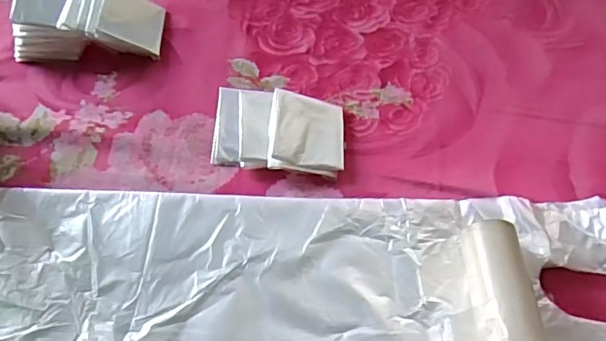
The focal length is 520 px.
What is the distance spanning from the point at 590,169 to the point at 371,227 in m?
0.202

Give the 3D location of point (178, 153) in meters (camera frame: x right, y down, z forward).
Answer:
(-0.107, -0.014, 0.442)

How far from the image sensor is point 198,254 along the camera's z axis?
0.377 m

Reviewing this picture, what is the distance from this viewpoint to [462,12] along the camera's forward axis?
57.6 cm

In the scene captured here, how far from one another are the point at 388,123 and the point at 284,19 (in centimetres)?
17.6

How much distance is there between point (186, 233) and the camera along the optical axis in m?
0.386

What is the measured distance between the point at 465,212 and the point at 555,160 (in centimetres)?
10.9

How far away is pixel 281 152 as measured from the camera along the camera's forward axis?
427 millimetres

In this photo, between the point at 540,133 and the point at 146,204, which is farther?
the point at 540,133

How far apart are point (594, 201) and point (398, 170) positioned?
15.1 centimetres

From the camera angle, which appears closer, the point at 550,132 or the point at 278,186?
the point at 278,186

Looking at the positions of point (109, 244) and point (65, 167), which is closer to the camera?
point (109, 244)

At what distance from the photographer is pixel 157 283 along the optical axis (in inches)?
14.29

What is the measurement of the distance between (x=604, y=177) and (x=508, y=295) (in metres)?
0.178

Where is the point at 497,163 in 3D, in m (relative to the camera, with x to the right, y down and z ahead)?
(0.167, -0.005, 0.447)

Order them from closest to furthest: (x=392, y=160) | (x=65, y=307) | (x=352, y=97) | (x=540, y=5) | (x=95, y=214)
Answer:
1. (x=65, y=307)
2. (x=95, y=214)
3. (x=392, y=160)
4. (x=352, y=97)
5. (x=540, y=5)

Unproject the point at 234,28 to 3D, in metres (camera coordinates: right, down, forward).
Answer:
(-0.071, -0.148, 0.543)

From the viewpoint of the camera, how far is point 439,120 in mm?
478

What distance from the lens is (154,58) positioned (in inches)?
20.13

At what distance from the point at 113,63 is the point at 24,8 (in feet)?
0.311

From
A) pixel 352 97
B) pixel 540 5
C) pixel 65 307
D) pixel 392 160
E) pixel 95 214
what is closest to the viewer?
pixel 65 307

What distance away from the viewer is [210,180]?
1.404ft

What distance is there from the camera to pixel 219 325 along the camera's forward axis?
13.63 inches
